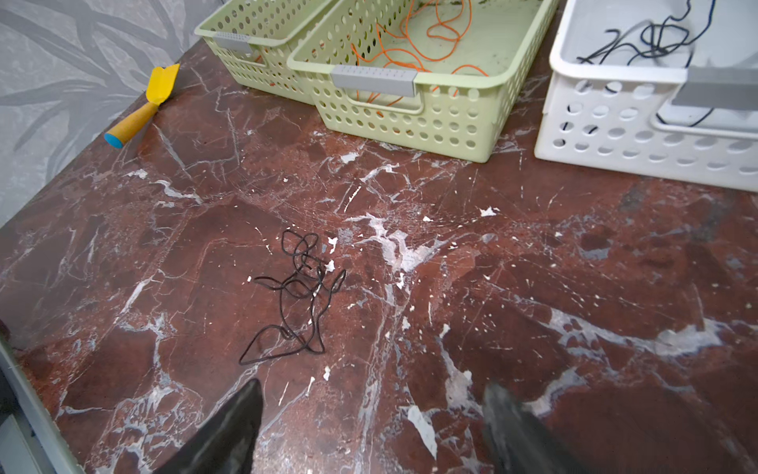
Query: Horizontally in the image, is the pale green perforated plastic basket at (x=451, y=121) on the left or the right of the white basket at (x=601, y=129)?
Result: left
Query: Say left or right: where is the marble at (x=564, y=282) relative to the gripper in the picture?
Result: right
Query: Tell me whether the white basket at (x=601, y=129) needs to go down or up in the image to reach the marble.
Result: down
